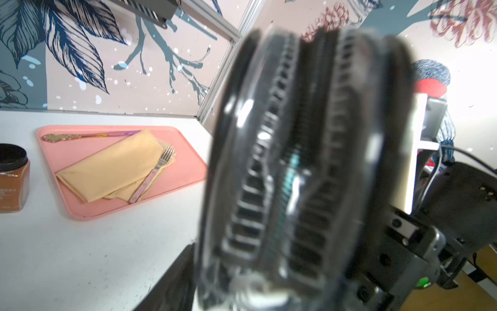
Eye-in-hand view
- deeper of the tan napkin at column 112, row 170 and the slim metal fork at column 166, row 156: the slim metal fork
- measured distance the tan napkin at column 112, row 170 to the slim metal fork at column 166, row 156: 6.0 in
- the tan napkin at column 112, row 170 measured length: 9.6 in
